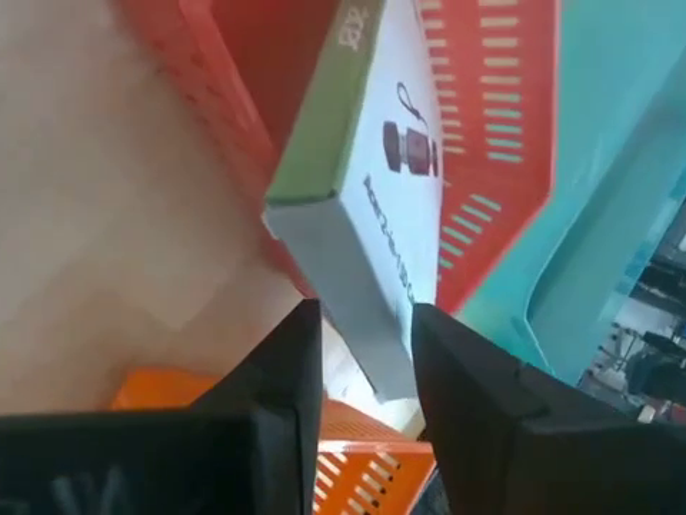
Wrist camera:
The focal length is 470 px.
### Before grasping the orange basket at (376, 465), what lateral and vertical alignment move is needed? Roughly is fine.
Right: 0.01 metres, down: 0.12 metres.

### What is the projected distance from the fingertips to the orange basket at (376, 465) along the approach direction? Roughly is fine.
0.08 metres.

